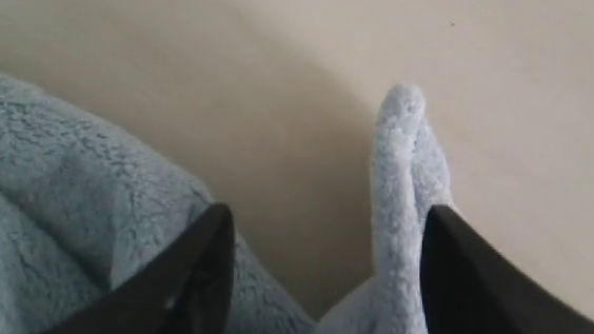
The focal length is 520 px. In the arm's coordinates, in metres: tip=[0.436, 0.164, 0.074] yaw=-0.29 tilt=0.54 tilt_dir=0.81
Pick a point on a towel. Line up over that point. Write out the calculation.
Towel: at (95, 203)
Where the gripper would land: (275, 211)
Offset right in the picture ≈ -0.058 m
Offset up in the picture ≈ 0.006 m
Picture right, in the arm's axes = (cos(yaw), sin(yaw)) = (cos(-0.29), sin(-0.29)) = (0.958, -0.286)
Picture up, in the arm's axes = (-sin(yaw), cos(yaw)) = (0.286, 0.958)
Move = offset right × picture right + offset up × picture up = -0.058 × (0.958, -0.286) + 0.006 × (0.286, 0.958) = (-0.054, 0.022) m
Target = tip + move = (0.436, 0.164) + (-0.054, 0.022) = (0.382, 0.186) m
Length of the move = √((-0.054)² + 0.022²) = 0.058 m
Lined up to begin with (within 0.02 m)? 0.058 ≥ 0.02, so no
